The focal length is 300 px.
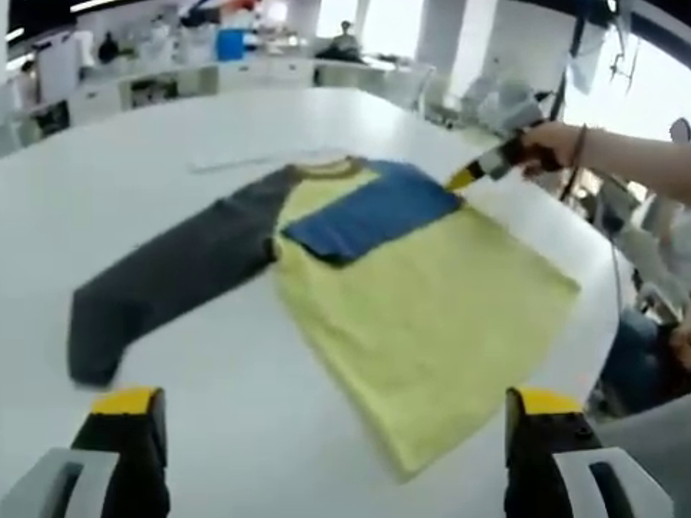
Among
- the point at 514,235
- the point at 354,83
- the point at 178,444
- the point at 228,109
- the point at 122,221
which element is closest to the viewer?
the point at 178,444

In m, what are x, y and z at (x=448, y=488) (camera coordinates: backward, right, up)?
(-0.161, 0.076, -0.163)

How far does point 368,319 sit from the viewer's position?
10.60 inches

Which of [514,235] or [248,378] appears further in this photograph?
[514,235]

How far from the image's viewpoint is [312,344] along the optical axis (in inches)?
9.53

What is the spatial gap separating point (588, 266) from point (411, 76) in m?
2.451

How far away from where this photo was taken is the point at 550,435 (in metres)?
0.062

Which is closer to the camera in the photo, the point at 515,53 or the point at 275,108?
the point at 275,108

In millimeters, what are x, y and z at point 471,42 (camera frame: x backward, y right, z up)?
(-3133, 1766, 2984)

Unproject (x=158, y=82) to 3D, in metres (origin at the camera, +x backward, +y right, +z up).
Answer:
(-3.073, -2.551, 2.466)

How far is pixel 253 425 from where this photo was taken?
0.182 meters

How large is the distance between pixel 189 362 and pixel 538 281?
1.376 ft

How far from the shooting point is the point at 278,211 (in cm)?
37.4

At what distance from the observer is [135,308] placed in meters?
0.230

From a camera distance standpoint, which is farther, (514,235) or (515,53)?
(515,53)

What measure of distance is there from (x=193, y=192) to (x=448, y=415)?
41.0cm

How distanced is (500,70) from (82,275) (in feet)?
16.969

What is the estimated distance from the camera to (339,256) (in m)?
0.320

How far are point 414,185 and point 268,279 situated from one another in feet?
1.008

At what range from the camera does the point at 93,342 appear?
0.191m

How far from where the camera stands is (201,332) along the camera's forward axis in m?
0.230

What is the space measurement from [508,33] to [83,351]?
5392 mm

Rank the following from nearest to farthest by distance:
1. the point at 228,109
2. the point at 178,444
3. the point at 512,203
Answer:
the point at 178,444 → the point at 512,203 → the point at 228,109
